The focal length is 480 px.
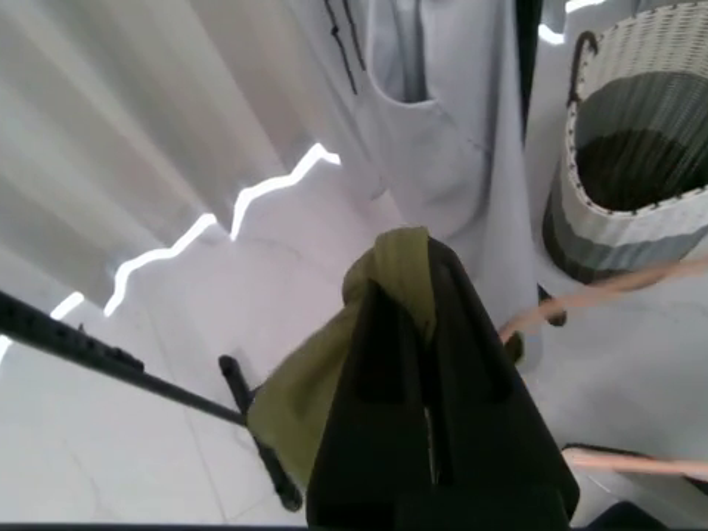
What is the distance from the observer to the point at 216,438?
113.9 centimetres

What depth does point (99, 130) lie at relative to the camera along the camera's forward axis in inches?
42.24

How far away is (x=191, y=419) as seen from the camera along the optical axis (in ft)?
3.847

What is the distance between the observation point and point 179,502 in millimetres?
1087

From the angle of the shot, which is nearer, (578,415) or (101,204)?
(578,415)

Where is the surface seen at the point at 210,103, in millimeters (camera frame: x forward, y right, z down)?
(1159, -343, -388)

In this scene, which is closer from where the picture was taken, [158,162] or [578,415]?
[578,415]

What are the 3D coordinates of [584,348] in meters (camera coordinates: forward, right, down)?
(1.044, 0.515, 0.185)

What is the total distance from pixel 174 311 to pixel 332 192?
1.798 feet

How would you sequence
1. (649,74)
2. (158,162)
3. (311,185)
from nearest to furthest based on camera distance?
(649,74) → (158,162) → (311,185)

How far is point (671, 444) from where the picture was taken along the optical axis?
93.8cm

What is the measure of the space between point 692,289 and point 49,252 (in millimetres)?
1547

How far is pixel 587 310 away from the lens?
3.538ft

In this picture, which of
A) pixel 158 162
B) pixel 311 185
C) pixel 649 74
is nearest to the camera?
pixel 649 74

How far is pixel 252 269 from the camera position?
1331mm

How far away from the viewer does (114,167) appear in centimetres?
116.0

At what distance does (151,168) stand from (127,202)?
0.118 m

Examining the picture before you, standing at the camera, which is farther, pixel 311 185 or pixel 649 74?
pixel 311 185

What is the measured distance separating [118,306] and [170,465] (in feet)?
1.586

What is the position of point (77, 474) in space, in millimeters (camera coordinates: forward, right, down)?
(1166, -665, 504)

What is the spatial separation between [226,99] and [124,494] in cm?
96.5

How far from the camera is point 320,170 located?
56.30 inches

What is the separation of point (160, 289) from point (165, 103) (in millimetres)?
521
